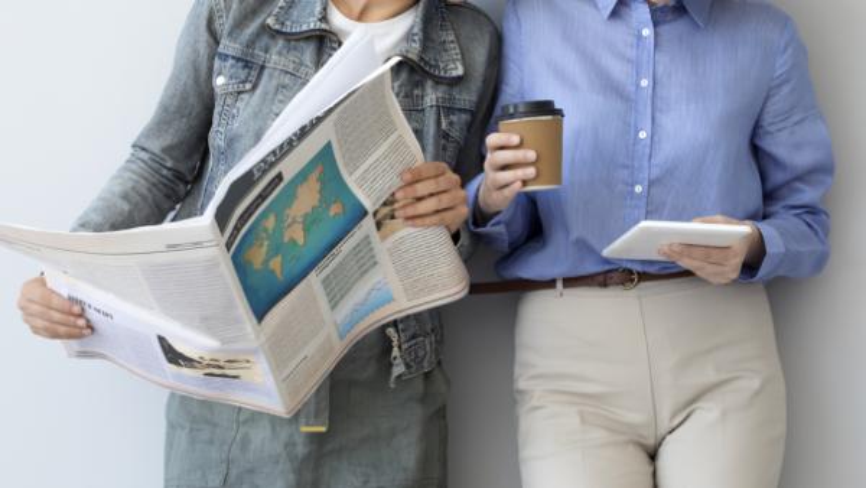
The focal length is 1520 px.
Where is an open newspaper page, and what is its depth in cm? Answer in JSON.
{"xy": [334, 240], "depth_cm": 185.9}
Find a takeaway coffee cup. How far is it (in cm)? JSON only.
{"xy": [537, 137], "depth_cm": 187.2}
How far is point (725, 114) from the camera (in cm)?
205.7
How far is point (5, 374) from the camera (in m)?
2.261
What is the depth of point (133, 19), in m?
2.252
